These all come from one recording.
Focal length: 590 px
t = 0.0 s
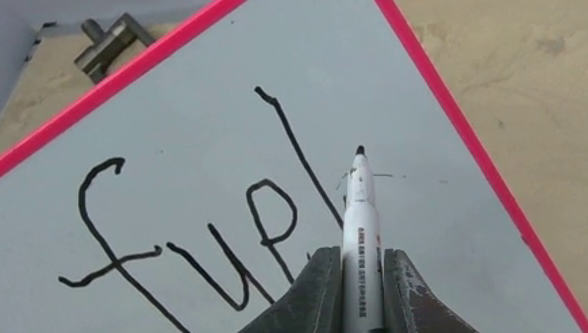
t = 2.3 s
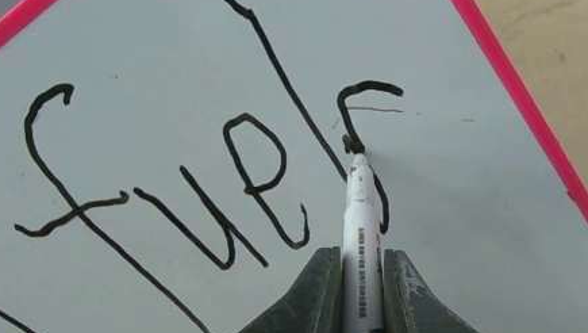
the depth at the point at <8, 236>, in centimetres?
Approximately 21.6 centimetres.

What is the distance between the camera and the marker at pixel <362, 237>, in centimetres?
The camera is 13.8 centimetres from the marker at pixel <362, 237>.

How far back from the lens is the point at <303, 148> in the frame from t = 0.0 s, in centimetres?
About 22.5 centimetres from the camera.

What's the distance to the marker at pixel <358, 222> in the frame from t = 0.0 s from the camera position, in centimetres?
Maybe 14.6 centimetres.

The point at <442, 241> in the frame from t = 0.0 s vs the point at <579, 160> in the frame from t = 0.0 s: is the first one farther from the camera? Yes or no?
No

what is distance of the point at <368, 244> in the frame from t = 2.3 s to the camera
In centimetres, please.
That's 13.6 centimetres.

